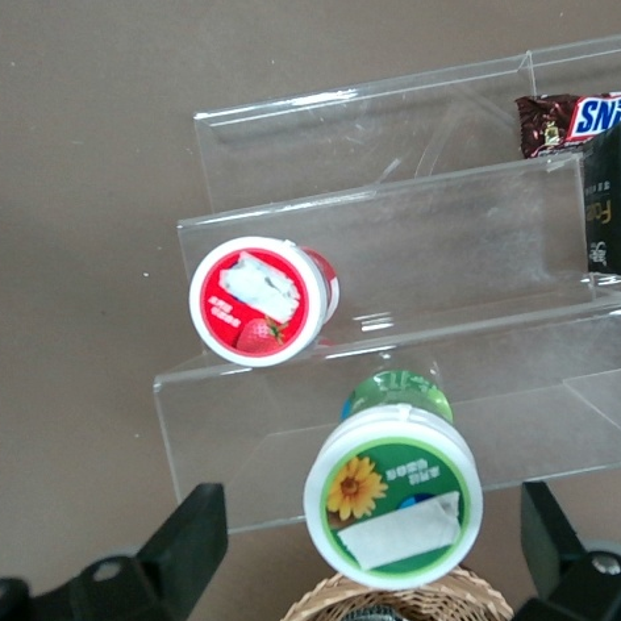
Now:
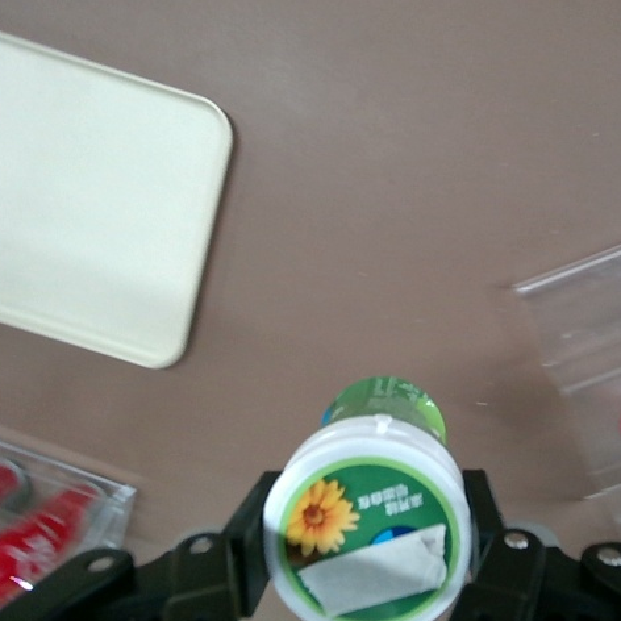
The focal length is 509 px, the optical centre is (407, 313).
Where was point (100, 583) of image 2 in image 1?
on the gripper
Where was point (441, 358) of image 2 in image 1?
[100, 200]
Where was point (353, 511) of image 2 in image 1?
moved
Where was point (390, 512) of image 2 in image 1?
moved
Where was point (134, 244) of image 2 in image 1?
out of view
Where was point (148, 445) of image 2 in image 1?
out of view
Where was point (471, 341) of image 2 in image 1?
[143, 184]
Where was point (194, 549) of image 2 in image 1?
on the gripper
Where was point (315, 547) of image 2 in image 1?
moved
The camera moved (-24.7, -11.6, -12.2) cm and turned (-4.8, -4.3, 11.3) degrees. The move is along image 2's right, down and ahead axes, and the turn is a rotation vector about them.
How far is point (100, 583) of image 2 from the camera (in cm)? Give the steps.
Match in image 1: it moves with the camera, so can't triangulate
Depth ~ 9.3 cm
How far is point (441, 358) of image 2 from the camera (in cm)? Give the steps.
Match in image 1: (100, 200)
Lens distortion: small
Corrected for the turn = (100, 200) rotated by (4.8, 4.3, -11.3) degrees = (126, 218)
Parallax in x = 126 - 441 = -315 px
Pixels from centre = 126 - 407 = -281 px
Depth = (focal length * move right - pixels from centre * move ahead) / parallax = (509 * (-24.7) - (-281) * (-12.2)) / (-315) = (-12572.3 - 3428.2) / (-315) = -16000.5 / (-315) = 50.8 cm
